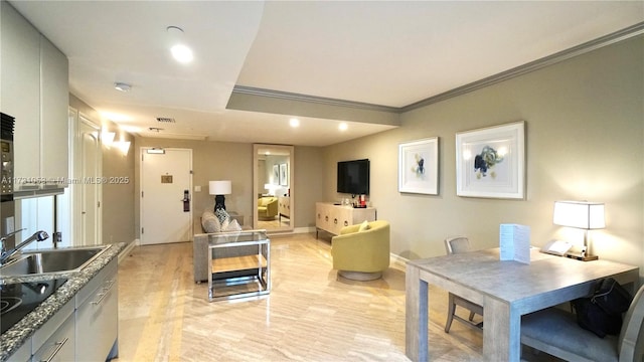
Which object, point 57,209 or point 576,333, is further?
point 57,209

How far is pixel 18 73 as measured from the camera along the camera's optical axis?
60.2 inches

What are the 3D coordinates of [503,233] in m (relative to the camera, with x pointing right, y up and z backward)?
(1.45, -0.42, -2.30)

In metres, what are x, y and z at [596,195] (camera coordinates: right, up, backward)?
(2.29, -0.12, -2.40)

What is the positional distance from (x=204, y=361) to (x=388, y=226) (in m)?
2.57

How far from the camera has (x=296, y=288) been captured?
11.8 ft

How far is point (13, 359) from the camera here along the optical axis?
100 centimetres

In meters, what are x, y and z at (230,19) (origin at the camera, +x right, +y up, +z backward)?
(-0.51, 0.91, -1.62)

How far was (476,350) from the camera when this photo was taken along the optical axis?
7.64ft

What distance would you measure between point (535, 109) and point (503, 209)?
3.49ft

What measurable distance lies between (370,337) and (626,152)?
2.52 metres

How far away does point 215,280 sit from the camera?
3.77 meters

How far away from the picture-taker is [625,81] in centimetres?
223

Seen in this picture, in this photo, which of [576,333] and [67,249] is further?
[67,249]

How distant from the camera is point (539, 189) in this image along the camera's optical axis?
109 inches

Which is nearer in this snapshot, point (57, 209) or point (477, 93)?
point (57, 209)

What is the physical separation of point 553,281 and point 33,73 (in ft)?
11.2

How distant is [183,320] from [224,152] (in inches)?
170

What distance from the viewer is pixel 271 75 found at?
312 cm

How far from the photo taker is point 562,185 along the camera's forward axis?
2607 millimetres

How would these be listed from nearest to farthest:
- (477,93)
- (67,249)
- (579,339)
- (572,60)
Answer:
1. (579,339)
2. (67,249)
3. (572,60)
4. (477,93)

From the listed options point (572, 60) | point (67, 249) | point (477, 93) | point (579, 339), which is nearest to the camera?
point (579, 339)

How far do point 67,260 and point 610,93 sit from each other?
4.34 m
